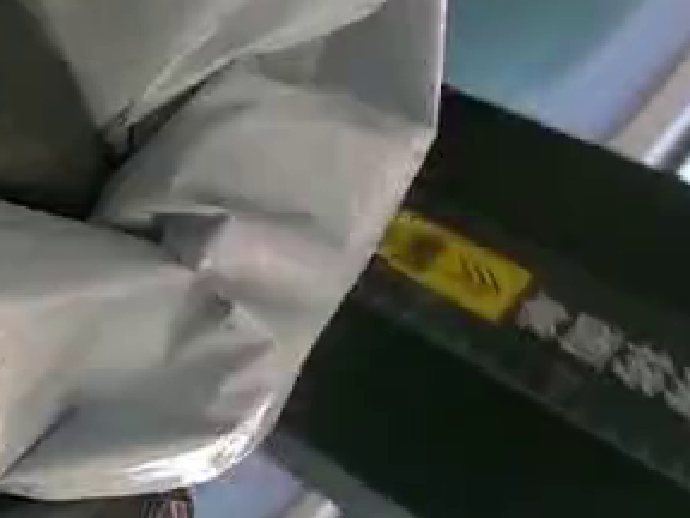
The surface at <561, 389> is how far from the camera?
0.316 meters from the camera.
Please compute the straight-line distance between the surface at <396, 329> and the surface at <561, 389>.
Best guess: 0.051 meters.
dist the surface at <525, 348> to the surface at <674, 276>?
It's about 0.048 meters.
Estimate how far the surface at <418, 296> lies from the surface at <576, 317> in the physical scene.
Roughly 0.046 meters.
